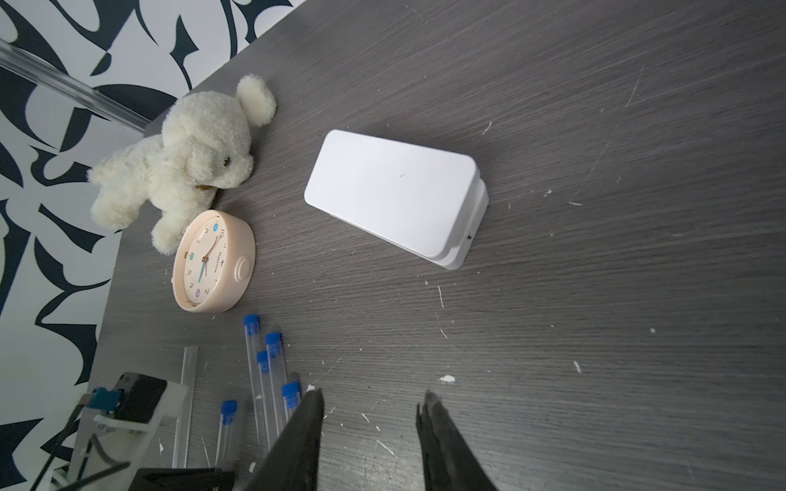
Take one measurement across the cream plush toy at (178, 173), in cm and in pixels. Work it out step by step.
True size ≈ 27.1 cm
Edge pixels: (110, 228), (274, 99)
Size in the image = sqrt((274 - 110)^2 + (228 - 99)^2) = 209 px
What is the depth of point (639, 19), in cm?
18.7
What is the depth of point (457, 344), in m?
0.21
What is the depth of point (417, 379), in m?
0.22
